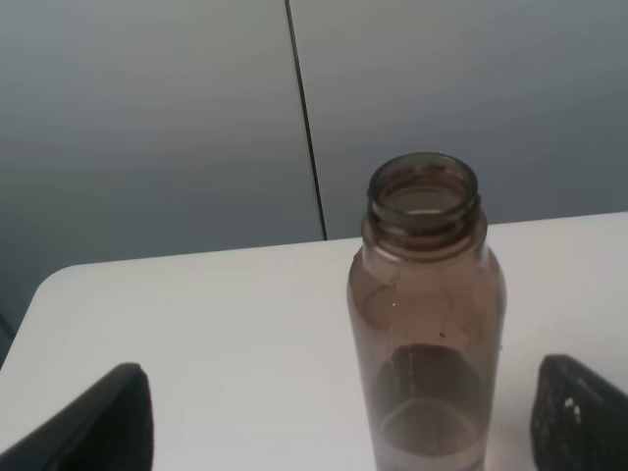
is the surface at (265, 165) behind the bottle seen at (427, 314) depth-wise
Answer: Yes
